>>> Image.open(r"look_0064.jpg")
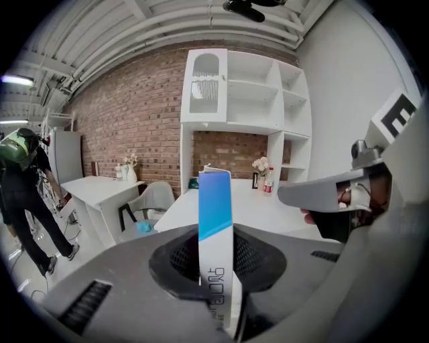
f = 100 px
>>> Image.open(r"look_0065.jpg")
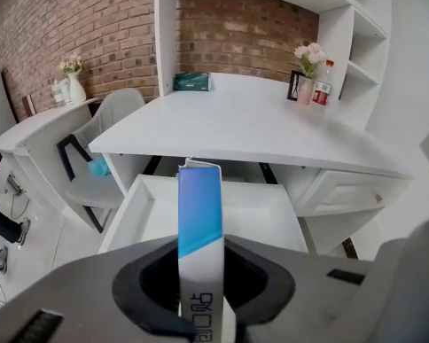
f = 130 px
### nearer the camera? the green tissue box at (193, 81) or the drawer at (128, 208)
the drawer

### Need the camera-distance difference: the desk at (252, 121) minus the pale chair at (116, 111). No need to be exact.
-33 centimeters

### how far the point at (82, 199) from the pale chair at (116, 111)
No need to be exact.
51 centimeters

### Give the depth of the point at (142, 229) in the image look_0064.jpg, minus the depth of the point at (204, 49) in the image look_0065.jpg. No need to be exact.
10 centimeters

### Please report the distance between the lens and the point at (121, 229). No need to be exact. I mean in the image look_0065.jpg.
20 centimeters

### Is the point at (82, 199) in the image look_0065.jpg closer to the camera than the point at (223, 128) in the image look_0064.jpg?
yes

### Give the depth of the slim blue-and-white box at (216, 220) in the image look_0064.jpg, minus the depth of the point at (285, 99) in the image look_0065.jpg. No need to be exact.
-57 centimeters

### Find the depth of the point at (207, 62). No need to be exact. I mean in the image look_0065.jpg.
59 centimeters

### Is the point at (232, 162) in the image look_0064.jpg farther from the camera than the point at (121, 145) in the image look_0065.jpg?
yes

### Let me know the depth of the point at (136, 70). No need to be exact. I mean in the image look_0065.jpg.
58 centimeters

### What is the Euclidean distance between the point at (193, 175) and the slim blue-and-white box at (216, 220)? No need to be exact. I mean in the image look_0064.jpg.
98 centimeters

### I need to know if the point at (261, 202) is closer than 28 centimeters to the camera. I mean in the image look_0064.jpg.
no

